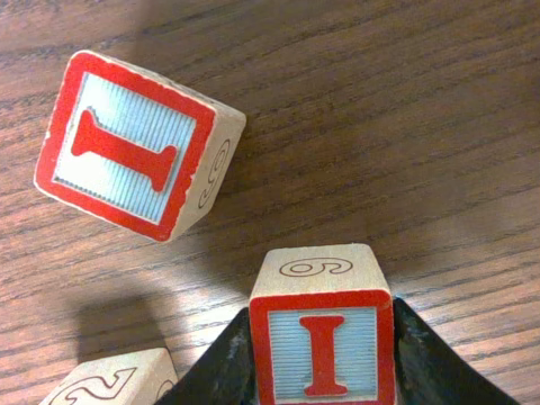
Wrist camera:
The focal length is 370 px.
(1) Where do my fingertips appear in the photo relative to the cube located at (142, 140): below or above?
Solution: Below.
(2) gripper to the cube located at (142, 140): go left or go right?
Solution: Left.
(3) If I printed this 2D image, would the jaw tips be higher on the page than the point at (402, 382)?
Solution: Yes.
